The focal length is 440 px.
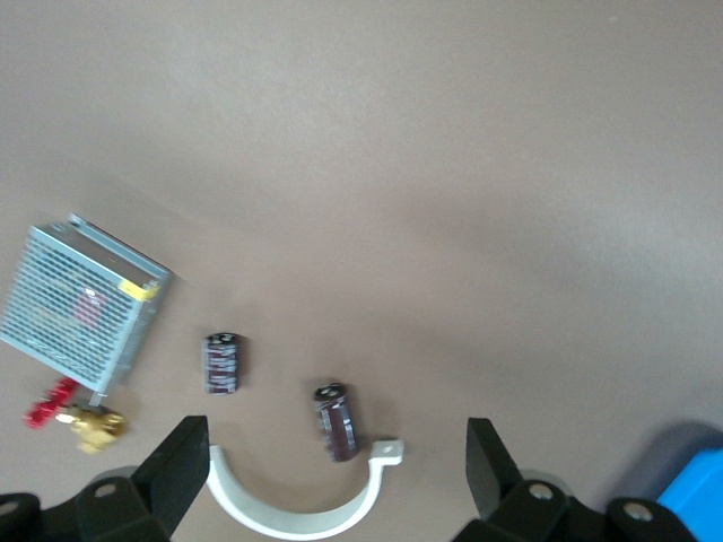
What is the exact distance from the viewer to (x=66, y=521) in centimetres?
10.0

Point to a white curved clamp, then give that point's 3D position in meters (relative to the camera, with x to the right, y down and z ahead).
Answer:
(299, 525), at (-0.062, 0.239, 0.415)

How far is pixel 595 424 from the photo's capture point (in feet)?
1.227

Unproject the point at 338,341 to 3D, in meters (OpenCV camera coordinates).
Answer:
(-0.023, 0.057, 0.377)

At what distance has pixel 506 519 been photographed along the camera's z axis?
0.092m

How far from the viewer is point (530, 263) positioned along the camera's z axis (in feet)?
1.130

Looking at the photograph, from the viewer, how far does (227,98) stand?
33.4 cm

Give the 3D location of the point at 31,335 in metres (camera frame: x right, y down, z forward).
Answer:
(-0.280, 0.051, 0.364)

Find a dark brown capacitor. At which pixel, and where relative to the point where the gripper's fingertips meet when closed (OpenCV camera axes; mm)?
[339,424], offset (-11, 64, 208)

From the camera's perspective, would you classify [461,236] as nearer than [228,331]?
Yes

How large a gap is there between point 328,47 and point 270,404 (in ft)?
0.990

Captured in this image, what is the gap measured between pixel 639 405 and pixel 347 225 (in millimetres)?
289

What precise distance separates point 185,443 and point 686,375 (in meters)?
0.390

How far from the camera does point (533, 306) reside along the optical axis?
0.353m

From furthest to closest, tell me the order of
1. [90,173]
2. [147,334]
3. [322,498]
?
[322,498], [147,334], [90,173]

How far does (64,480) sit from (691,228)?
61.6 cm

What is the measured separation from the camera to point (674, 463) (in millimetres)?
377

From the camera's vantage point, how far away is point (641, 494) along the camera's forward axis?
0.387 metres

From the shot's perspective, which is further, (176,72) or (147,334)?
(147,334)
